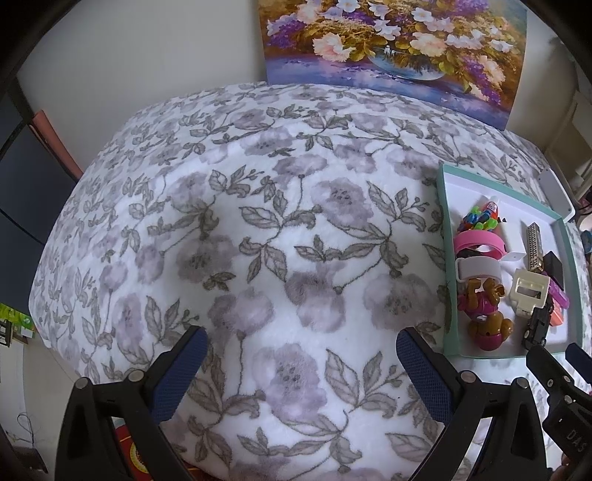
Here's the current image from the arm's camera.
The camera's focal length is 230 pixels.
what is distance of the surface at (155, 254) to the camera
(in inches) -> approximately 9.5 in
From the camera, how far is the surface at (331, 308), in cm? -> approximately 20.3 cm
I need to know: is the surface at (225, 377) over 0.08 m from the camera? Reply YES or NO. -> YES
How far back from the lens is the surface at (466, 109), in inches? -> approximately 12.6 in
